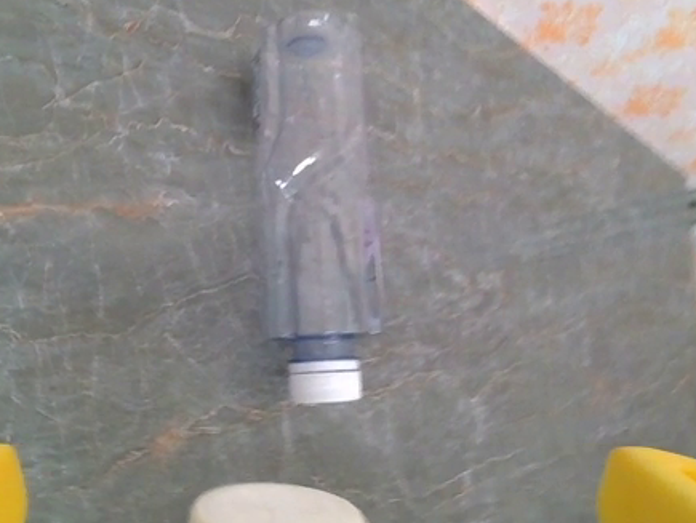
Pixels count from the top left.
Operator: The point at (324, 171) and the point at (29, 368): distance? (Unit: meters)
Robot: 0.145 m
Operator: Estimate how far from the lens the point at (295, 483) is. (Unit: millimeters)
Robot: 302 mm
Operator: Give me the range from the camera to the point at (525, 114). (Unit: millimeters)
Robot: 505 mm
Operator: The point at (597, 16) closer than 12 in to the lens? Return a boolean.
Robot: False
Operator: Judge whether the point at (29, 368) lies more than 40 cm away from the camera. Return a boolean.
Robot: False
